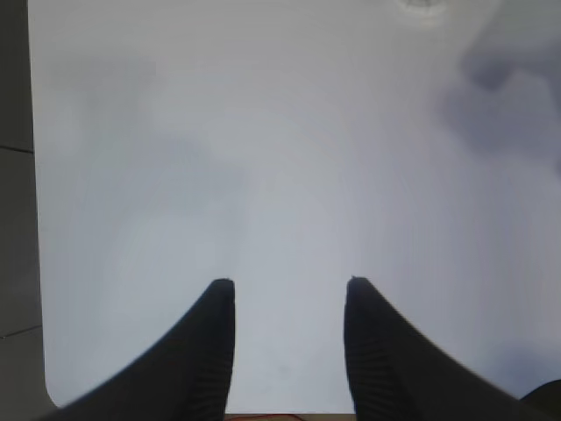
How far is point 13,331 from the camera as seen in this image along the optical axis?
42.1 cm

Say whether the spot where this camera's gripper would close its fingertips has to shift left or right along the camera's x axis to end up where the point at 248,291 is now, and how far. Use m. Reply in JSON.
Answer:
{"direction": "left", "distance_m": 0.030}

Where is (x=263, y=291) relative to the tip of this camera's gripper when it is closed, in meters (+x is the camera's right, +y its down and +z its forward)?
(-0.017, 0.049, 0.247)

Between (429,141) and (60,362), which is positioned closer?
(429,141)

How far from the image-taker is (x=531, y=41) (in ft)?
1.095

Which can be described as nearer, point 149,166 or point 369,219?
point 369,219

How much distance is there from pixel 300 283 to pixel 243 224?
0.232ft

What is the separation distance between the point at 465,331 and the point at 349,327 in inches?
10.21

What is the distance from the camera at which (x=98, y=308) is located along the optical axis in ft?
1.319

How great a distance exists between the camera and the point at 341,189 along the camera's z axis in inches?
14.11

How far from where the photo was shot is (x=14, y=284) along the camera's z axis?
1.386 feet

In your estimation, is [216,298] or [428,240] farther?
[428,240]

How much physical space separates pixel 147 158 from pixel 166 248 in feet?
0.281

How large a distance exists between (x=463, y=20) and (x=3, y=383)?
52.8 centimetres

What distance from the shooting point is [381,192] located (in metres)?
0.351

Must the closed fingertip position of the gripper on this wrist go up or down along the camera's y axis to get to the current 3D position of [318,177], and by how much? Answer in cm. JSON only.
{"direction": "up", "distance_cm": 4.8}

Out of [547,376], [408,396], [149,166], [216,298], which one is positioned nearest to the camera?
[408,396]

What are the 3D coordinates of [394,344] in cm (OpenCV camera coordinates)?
(2.2, 2.9, 8.4)

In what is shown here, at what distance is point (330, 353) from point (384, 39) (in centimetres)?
26.1

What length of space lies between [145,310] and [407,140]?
271mm

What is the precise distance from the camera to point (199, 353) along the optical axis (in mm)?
81

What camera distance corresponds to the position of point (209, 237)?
1.254 ft

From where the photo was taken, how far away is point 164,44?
1.327 feet

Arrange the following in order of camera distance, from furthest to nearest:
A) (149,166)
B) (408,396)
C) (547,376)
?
(149,166) > (547,376) > (408,396)

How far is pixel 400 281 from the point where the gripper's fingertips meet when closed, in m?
0.244

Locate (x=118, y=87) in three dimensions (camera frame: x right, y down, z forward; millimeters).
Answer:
(-154, -104, 412)

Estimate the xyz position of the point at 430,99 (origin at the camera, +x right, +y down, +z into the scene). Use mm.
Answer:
(120, -78, 347)
